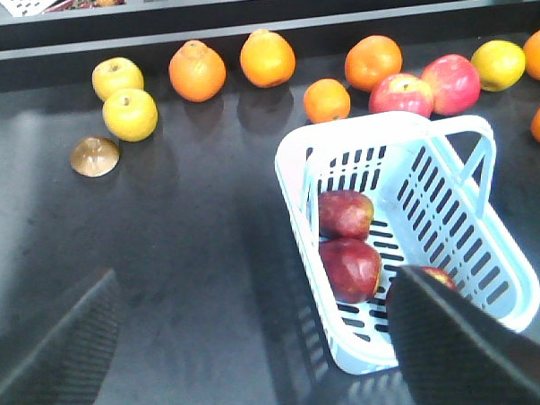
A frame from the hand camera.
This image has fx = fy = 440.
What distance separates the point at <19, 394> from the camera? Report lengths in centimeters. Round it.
around 6 cm
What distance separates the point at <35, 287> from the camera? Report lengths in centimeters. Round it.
around 56 cm
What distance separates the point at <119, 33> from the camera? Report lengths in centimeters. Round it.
around 82 cm
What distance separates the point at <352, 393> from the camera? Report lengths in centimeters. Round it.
around 50 cm
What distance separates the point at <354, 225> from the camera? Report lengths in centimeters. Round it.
around 55 cm
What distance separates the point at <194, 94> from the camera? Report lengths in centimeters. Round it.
around 72 cm
